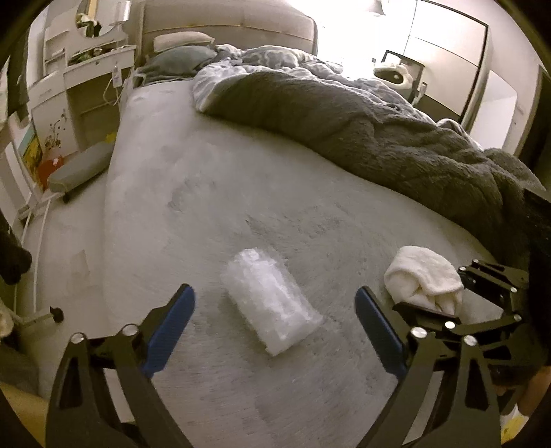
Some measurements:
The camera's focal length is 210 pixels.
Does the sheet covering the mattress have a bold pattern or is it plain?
The sheet is plain grey with only some light wrinkles.

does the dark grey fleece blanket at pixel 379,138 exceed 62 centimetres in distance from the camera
No

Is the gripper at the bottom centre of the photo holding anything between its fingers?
No, its two black fingers are open with nothing held between them.

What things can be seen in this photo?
There is a bed with a grey sheet, a pillow and a dark grey blanket, two white bundles of cloth, black gripper parts, a white desk or cabinet and a chair.

